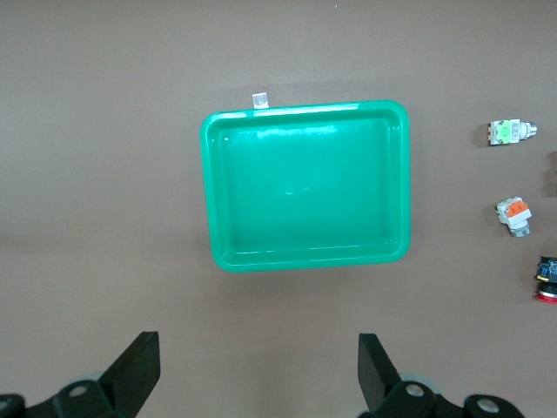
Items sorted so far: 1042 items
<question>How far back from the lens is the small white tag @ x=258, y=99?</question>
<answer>21.6 in</answer>
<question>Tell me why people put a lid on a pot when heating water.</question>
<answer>A lid keeps the heat in so the water boils faster.</answer>
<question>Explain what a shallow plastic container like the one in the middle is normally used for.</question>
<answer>It is normally used for holding or carrying small items.</answer>
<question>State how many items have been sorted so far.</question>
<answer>1042 items</answer>
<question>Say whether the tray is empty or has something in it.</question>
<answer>The tray is empty.</answer>
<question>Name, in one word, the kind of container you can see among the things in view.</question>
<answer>Tray</answer>
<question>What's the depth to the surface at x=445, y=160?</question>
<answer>22.2 in</answer>
